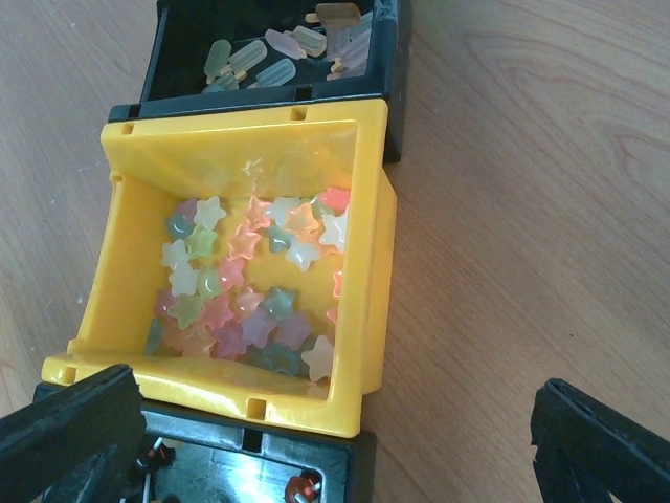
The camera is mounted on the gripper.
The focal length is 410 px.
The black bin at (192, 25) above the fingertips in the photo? Yes.
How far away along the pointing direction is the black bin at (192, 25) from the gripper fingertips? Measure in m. 0.241 meters along the approach axis.
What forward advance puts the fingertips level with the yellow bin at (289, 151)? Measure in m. The yellow bin at (289, 151) is 0.113 meters ahead.
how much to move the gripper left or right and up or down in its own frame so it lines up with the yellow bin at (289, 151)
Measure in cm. Shift 2.4 centimeters left and 3.2 centimeters up.
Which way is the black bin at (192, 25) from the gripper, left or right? Left.
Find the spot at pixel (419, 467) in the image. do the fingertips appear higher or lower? The fingertips are higher in the image.
